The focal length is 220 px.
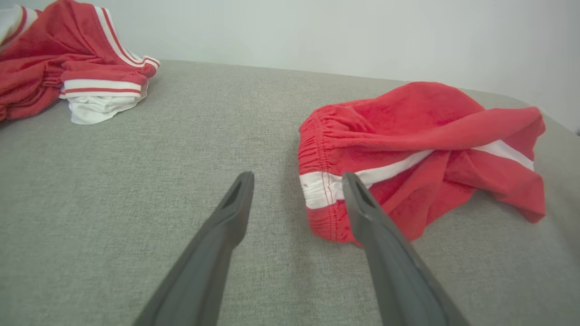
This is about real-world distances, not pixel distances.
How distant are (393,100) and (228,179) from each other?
0.180m

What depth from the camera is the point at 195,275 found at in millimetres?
61

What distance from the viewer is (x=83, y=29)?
0.232 meters

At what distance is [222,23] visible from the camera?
1.622 ft

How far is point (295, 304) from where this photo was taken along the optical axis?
134mm

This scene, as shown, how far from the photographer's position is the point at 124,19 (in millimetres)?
463

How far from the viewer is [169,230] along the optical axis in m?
0.151

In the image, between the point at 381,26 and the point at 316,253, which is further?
the point at 381,26

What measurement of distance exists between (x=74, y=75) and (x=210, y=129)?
5.77 inches

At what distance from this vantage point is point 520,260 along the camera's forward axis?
0.576ft

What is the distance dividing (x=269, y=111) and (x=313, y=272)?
185mm

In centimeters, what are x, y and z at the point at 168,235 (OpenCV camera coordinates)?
(-8.4, 4.3, 14.8)

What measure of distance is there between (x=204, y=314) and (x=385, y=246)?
56 mm

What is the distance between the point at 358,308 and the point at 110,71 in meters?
0.317

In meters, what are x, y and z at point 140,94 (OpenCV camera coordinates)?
(-0.168, -0.088, 0.241)

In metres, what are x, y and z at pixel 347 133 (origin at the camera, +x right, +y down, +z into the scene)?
(0.037, -0.026, 0.144)

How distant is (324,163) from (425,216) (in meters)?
0.085

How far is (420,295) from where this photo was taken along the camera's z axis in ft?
0.180

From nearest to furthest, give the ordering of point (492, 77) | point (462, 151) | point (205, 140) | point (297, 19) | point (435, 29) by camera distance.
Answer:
point (462, 151) → point (205, 140) → point (297, 19) → point (435, 29) → point (492, 77)

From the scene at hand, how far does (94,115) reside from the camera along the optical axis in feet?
0.698

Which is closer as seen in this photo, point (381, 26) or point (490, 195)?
point (490, 195)

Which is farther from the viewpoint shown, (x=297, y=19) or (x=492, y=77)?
(x=492, y=77)

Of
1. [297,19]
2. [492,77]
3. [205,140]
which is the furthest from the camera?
[492,77]
